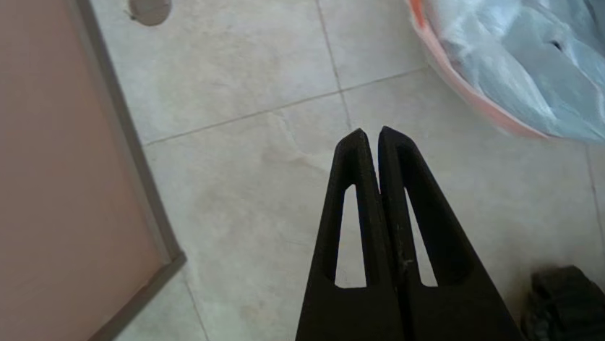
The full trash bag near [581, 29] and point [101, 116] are 0.578 meters apart.
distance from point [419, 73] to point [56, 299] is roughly 0.503 meters
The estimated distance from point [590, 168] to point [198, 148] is 0.561 meters.
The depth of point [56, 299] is 0.500 meters.
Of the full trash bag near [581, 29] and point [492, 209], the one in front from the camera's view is the full trash bag near [581, 29].
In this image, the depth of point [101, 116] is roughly 0.650 meters.
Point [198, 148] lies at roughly 0.695 meters from the camera.
